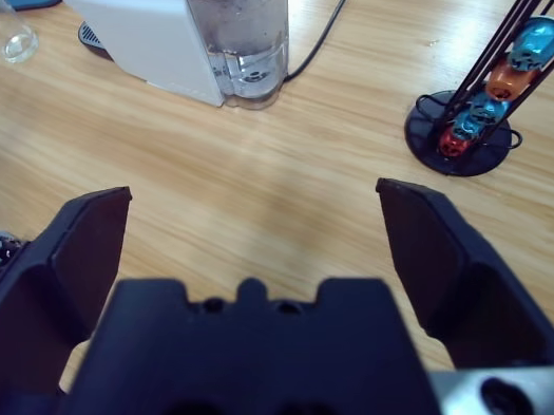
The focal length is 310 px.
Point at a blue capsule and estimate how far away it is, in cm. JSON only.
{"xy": [542, 36], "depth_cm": 20.0}
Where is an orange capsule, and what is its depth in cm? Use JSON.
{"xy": [508, 83], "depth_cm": 23.1}
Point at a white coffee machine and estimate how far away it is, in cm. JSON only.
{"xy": [186, 11], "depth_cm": 28.7}
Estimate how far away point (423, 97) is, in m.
0.370
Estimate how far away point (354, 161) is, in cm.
37.3
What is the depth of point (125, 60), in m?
0.426
